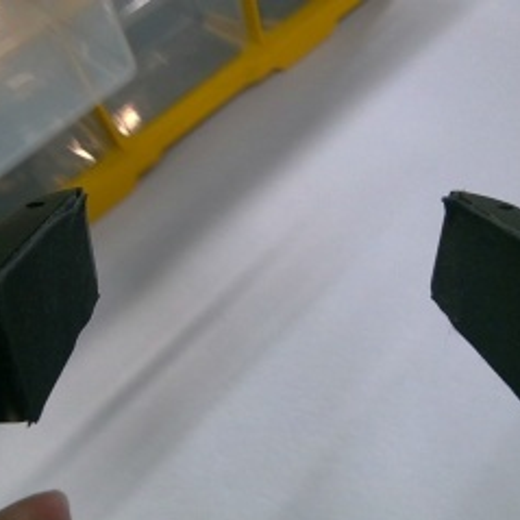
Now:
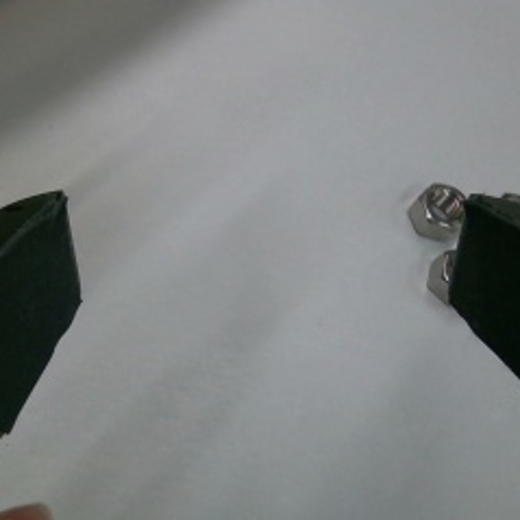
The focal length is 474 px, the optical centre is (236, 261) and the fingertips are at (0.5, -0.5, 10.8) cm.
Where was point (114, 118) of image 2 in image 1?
[266, 222]
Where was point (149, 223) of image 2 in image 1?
[300, 303]
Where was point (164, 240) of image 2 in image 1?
[313, 316]
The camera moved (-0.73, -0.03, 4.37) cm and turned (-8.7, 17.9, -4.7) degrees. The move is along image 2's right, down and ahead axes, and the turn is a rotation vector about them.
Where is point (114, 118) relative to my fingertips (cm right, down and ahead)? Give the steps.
Same point in image 1: (266, 222)
Lens distortion: small
Without the rotation = (266, 222) rotated by (8.7, -17.9, 4.7) degrees = (121, 142)
Shift in y = 142 - 118 = 24 px
Pixels from centre = 142 - 261 = -119 px
Depth = (focal length * move down - pixels from centre * move ahead) / shift = (474 * (-0.03) - (-119) * 4.37) / 24 = (-14.22 - (-520.03)) / 24 = 505.81 / 24 = 21.1 cm
Right of the camera = (x - centre x) * depth / focal length = (114 - 236) * 21.1 / 474 = -5.4 cm
Down from the camera = (y - centre y) * depth / focal length = (118 - 261) * 21.1 / 474 = -6.4 cm
From the fingertips = (right, down, depth) - fingertips = (-5.4, -6.4, 21.1) - (0.5, -0.5, 10.8) = (-5.9, -5.9, 10.3) cm
Is that point where the fingertips would close? no
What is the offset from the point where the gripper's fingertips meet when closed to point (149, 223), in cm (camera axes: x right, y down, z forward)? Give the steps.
Same point in image 1: (300, 303)
Lens distortion: small
Without the rotation = (300, 303) rotated by (8.7, -17.9, 4.7) degrees = (150, 229)
Shift in y = 229 - 223 = 6 px, too small to triangulate
Depth: about 19.0 cm
Right of the camera = (x - centre x) * depth / focal length = (149 - 236) * 19.0 / 474 = -3.5 cm
Down from the camera = (y - centre y) * depth / focal length = (223 - 261) * 19.0 / 474 = -1.5 cm
From the fingertips = (right, down, depth) - fingertips = (-3.5, -1.5, 19.0) - (0.5, -0.5, 10.8) = (-4.0, -1.0, 8.2) cm
Is that point where the fingertips would close? no
